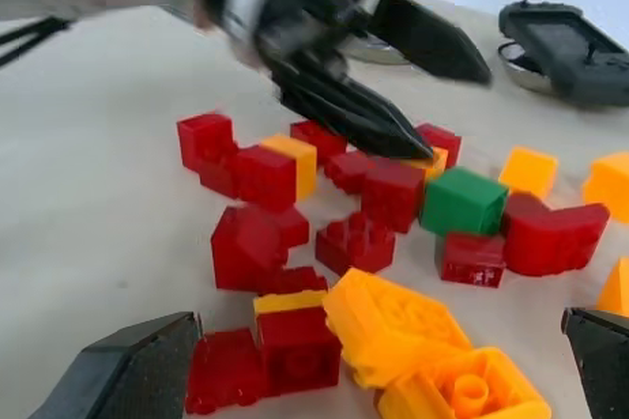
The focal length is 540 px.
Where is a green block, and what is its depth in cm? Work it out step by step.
Location: (463, 200)
Edges: (425, 196), (501, 212)
Size in pixels = √((501 − 425)² + (212 − 196)²) = 78 px
Real size ≈ 4.4 cm
Distance from the camera = focal length × real size ÷ size in pixels = 540 × 4.4 ÷ 78 = 30.5 cm
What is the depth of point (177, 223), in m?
0.308
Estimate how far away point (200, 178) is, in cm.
33.9
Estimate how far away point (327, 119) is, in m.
0.254
